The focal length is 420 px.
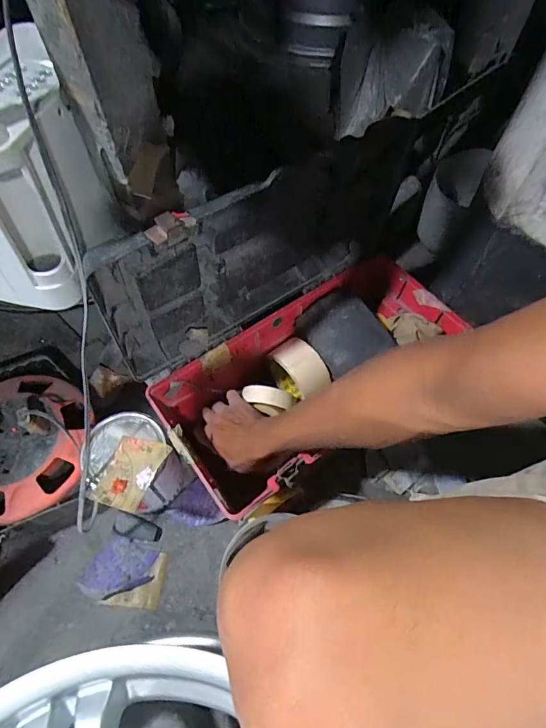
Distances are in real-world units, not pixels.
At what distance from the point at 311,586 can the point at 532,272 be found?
1.498 ft

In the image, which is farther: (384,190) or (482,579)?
(384,190)

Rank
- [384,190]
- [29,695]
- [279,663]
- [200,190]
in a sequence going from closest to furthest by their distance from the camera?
[279,663] < [29,695] < [384,190] < [200,190]

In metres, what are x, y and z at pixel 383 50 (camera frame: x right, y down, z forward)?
(0.188, -0.531, 0.706)

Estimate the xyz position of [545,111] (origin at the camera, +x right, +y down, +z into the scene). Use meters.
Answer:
(0.250, -0.232, 0.382)

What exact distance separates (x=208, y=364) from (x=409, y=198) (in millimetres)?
495

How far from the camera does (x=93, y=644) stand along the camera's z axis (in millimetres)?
507

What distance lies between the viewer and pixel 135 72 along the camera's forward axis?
30.6cm

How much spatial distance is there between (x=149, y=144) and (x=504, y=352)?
1.052 ft

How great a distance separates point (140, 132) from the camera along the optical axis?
34.0cm

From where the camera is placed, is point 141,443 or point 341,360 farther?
point 341,360

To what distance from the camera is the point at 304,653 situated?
0.158m

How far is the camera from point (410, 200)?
76.5cm

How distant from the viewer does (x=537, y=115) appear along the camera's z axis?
392 millimetres

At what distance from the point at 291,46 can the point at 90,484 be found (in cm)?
91.1

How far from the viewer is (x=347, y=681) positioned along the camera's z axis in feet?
0.501

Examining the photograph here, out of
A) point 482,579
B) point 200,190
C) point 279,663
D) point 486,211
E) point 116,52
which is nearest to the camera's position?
point 279,663

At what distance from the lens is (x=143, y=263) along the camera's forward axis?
396 mm

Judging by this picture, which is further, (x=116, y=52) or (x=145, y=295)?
(x=145, y=295)

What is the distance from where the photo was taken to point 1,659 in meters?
0.502

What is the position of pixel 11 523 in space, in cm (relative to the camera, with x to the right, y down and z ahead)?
(-32.4, 19.8, 51.6)

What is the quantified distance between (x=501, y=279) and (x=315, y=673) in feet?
1.613

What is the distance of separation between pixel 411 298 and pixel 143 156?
0.436 metres
